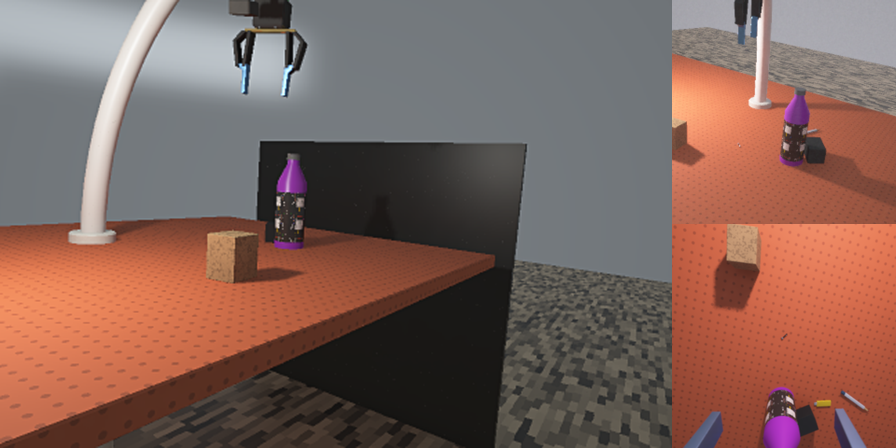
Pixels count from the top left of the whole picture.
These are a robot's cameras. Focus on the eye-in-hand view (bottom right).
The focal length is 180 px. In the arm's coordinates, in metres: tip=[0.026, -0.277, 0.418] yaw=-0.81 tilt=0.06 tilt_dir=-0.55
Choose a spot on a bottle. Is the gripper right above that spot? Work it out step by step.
Bottle: pixel (781, 430)
Where the gripper would land: (779, 340)
Gap right in the picture ~ 0.001 m
Gap up in the picture ~ -0.127 m
Picture right, in the arm's axes = (cos(yaw), sin(yaw)) = (cos(-0.81), sin(-0.81)) = (0.689, -0.724)
Picture up, in the arm's axes = (-sin(yaw), cos(yaw)) = (0.724, 0.689)
Move = gap right * picture right + gap up * picture up = 0.001 * (0.689, -0.724) + (-0.127) * (0.724, 0.689) = (-0.091, -0.088) m
Target = tip + move = (0.026, -0.277) + (-0.091, -0.088) = (-0.065, -0.365) m
Length of the move = sqrt((-0.091)**2 + (-0.088)**2) = 0.127 m
Lined up (within 0.02 m)? 0.127 >= 0.02, so no
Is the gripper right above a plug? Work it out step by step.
Plug: pixel (823, 403)
Where the gripper would land: (779, 340)
Gap right in the picture ~ 0.111 m
Gap up in the picture ~ -0.169 m
Picture right, in the arm's axes = (cos(yaw), sin(yaw)) = (cos(-0.81), sin(-0.81)) = (0.689, -0.724)
Picture up, in the arm's axes = (-sin(yaw), cos(yaw)) = (0.724, 0.689)
Move = gap right * picture right + gap up * picture up = 0.111 * (0.689, -0.724) + (-0.169) * (0.724, 0.689) = (-0.046, -0.197) m
Target = tip + move = (0.026, -0.277) + (-0.046, -0.197) = (-0.020, -0.474) m
Length of the move = sqrt((-0.046)**2 + (-0.197)**2) = 0.202 m
Lined up (within 0.02 m)? 0.202 >= 0.02, so no
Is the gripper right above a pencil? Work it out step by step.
Pencil: pixel (853, 400)
Where the gripper would land: (779, 340)
Gap right in the picture ~ 0.192 m
Gap up in the picture ~ -0.165 m
Picture right, in the arm's axes = (cos(yaw), sin(yaw)) = (cos(-0.81), sin(-0.81)) = (0.689, -0.724)
Picture up, in the arm's axes = (-sin(yaw), cos(yaw)) = (0.724, 0.689)
Move = gap right * picture right + gap up * picture up = 0.192 * (0.689, -0.724) + (-0.165) * (0.724, 0.689) = (0.013, -0.253) m
Target = tip + move = (0.026, -0.277) + (0.013, -0.253) = (0.039, -0.530) m
Length of the move = sqrt(0.013**2 + (-0.253)**2) = 0.253 m
Lined up (within 0.02 m)? 0.253 >= 0.02, so no
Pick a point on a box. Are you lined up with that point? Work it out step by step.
Box: pixel (744, 247)
Where the gripper would land: (779, 340)
Gap right in the picture ~ -0.056 m
Gap up in the picture ~ 0.183 m
Picture right, in the arm's axes = (cos(yaw), sin(yaw)) = (cos(-0.81), sin(-0.81)) = (0.689, -0.724)
Picture up, in the arm's axes = (-sin(yaw), cos(yaw)) = (0.724, 0.689)
Move = gap right * picture right + gap up * picture up = -0.056 * (0.689, -0.724) + 0.183 * (0.724, 0.689) = (0.094, 0.167) m
Target = tip + move = (0.026, -0.277) + (0.094, 0.167) = (0.120, -0.110) m
Length of the move = sqrt(0.094**2 + 0.167**2) = 0.192 m
Lined up (within 0.02 m)? 0.192 >= 0.02, so no
